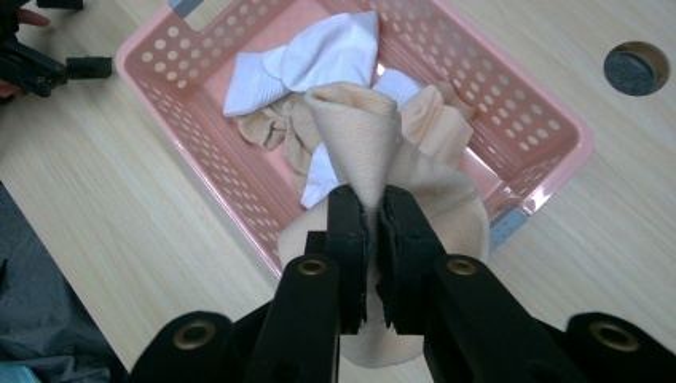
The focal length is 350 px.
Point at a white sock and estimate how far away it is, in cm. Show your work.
Position in the image: (257, 90)
Opposite edges: (225, 103), (265, 72)
Size in the image = √((265 − 225)² + (103 − 72)²) = 51 px
Physical size ≈ 4.7 cm
Distance = focal length × physical size / size in the image = 350 × 4.7 / 51 = 32.3 cm
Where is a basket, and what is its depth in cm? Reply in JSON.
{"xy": [528, 147], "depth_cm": 26.8}
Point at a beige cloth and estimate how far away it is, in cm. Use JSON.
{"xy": [377, 158], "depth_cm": 10.3}
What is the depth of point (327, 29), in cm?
30.9
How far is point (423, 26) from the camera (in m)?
0.27
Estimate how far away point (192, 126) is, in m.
0.30
